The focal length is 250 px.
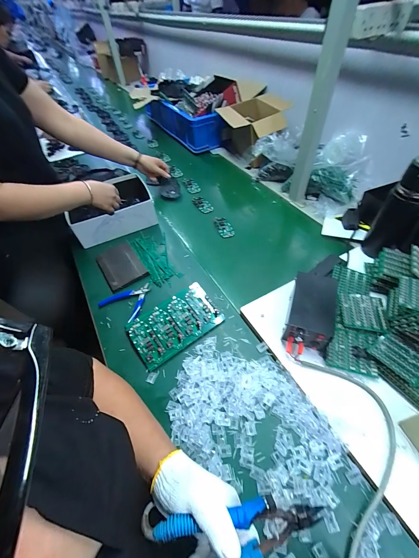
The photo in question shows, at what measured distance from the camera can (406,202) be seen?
0.527 m

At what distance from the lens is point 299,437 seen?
40.1 centimetres

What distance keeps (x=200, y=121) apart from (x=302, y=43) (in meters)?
0.785

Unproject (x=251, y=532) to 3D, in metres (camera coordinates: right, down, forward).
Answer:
(0.049, 0.300, 0.289)

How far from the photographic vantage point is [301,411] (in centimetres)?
41.8

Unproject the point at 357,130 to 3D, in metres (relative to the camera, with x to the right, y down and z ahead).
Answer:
(0.583, -0.585, 0.964)

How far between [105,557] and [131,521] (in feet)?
0.159

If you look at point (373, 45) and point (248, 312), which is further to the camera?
point (373, 45)

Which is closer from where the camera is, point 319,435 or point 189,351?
point 319,435

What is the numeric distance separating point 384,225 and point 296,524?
60.6 cm

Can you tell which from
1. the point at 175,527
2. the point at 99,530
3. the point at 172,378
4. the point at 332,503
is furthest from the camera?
the point at 172,378

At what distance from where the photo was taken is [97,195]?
0.643 metres

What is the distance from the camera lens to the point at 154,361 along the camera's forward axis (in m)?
0.488

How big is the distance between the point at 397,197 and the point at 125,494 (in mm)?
700

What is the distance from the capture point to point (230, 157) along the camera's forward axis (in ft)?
3.508

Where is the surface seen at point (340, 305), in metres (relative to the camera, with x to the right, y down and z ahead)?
(0.275, 0.055, 0.513)

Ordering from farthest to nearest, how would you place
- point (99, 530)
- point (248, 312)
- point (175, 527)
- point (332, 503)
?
point (248, 312) → point (332, 503) → point (175, 527) → point (99, 530)

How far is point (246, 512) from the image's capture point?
271 millimetres

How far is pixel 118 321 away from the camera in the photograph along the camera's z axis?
1.822 ft

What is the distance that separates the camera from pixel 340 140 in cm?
85.4

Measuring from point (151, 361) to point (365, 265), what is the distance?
56.1cm

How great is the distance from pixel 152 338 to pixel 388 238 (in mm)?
602
